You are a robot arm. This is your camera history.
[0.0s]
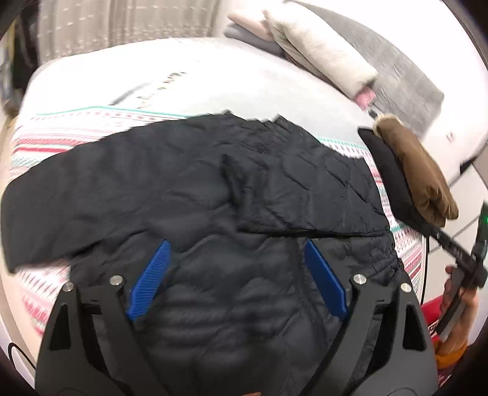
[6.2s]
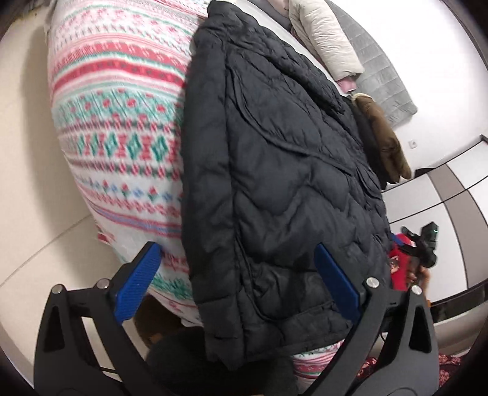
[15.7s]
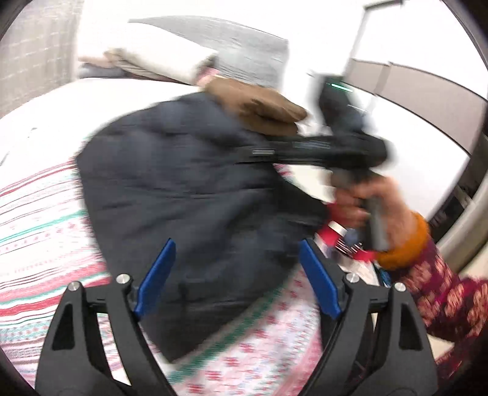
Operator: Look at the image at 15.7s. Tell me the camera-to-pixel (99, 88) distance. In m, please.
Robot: approximately 0.880m
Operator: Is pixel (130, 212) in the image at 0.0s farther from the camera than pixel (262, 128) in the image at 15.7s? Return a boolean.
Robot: false
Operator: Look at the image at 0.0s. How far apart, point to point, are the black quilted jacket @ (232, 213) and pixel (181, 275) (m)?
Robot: approximately 0.113m
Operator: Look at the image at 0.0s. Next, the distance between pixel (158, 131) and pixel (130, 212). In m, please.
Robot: approximately 0.168m
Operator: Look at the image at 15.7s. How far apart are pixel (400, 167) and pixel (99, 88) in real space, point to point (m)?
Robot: approximately 1.978m
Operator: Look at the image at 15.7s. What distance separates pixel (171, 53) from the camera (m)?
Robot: approximately 1.104m
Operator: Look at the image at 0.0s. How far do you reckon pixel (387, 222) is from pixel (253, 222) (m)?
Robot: approximately 0.348m
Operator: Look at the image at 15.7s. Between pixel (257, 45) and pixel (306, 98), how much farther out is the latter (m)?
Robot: approximately 0.381m
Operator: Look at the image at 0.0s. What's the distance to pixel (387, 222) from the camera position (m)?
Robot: approximately 0.348m
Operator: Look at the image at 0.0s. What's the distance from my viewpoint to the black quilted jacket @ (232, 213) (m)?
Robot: approximately 0.263m
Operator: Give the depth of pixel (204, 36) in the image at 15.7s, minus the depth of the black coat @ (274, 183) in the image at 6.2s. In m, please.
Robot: 1.201m
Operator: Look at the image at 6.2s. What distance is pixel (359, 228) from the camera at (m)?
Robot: approximately 0.174m
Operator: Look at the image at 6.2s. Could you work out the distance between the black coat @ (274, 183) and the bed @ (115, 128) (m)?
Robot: approximately 0.112m
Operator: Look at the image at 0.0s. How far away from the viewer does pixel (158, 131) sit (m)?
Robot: approximately 0.311m
